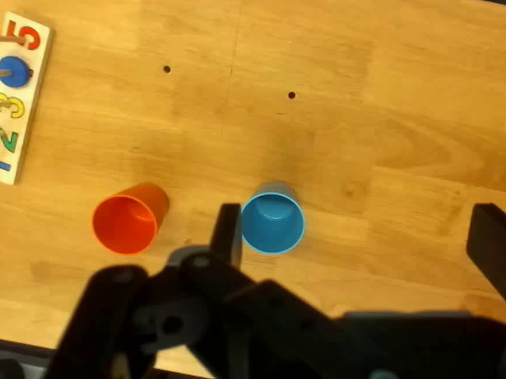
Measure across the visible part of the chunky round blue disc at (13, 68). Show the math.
Physical size ≈ 3.8 cm
Edge pixels: (13, 56), (13, 87)
Apparent size = 87 - 56 = 31 px
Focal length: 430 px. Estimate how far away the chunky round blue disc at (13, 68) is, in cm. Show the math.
Distance = focal length * physical size / apparent size = 430 * 3.8 / 31 = 52.7 cm
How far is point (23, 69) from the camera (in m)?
0.53
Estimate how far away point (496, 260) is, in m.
0.14
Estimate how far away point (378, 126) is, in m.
0.54
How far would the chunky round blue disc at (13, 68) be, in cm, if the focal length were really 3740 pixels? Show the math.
Distance = focal length * physical size / apparent size = 3740 * 3.8 / 31 = 458.5 cm
